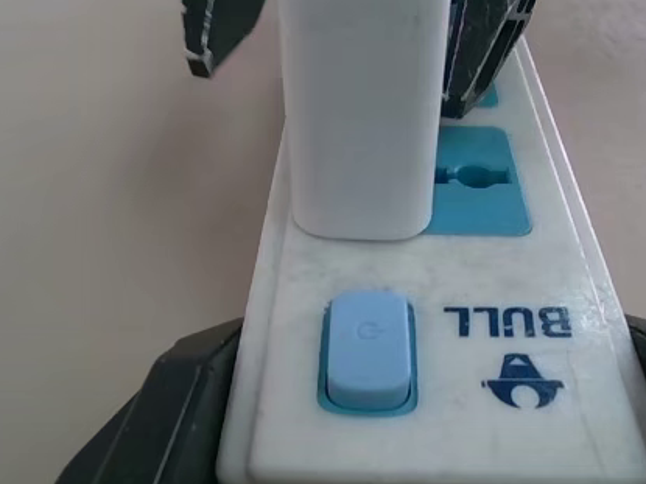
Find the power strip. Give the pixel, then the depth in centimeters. [430, 366], 8.3 cm
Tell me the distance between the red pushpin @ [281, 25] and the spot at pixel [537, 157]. I'd need a view that shows the red pushpin, and this one doesn't.
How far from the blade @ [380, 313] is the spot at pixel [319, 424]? I can't find the blade in this picture.
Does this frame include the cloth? Nope.
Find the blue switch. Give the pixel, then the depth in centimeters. [368, 355], 8.1 cm
